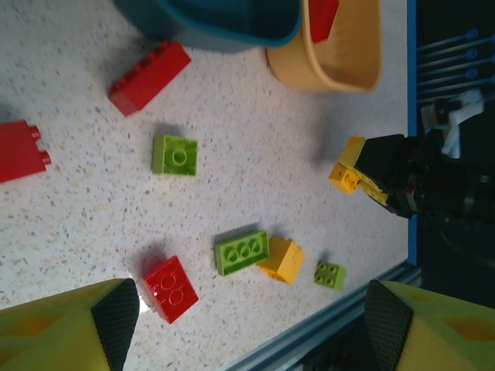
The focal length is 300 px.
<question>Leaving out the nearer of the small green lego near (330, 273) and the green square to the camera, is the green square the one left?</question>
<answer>no</answer>
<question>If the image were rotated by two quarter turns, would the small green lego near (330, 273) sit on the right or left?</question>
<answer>left</answer>
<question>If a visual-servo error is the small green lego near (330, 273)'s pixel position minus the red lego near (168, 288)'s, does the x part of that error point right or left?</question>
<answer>right</answer>
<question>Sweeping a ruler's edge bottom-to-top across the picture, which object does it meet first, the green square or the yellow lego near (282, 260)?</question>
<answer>the yellow lego</answer>
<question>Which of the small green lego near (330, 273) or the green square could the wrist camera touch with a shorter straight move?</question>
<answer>the green square</answer>
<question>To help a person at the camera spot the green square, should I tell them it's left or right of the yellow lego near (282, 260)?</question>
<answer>left</answer>
